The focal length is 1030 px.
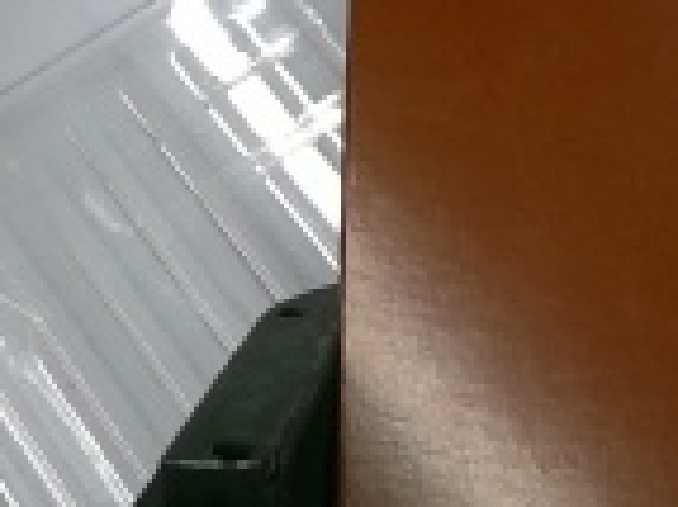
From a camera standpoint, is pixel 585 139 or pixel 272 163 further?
pixel 272 163

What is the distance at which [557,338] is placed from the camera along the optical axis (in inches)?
3.13

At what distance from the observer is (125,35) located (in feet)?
0.608

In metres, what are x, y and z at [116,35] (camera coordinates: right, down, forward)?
(-0.036, -0.037, 0.186)

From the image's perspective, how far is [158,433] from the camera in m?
0.159

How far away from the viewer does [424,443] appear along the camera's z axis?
7.8cm

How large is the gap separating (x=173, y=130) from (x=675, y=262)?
0.369 ft

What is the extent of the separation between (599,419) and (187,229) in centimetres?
10.5

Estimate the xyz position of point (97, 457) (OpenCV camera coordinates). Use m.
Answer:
(-0.034, 0.030, 0.160)

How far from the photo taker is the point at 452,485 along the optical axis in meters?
0.075

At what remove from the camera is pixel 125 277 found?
17.0cm

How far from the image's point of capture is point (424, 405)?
0.079m

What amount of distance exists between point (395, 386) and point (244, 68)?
4.30 inches

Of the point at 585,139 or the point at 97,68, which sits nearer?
the point at 585,139

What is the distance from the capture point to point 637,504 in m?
0.072

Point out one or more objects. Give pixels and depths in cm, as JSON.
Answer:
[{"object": "tray", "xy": [7, 201], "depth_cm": 17.7}, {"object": "box", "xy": [599, 201], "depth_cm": 8.3}]
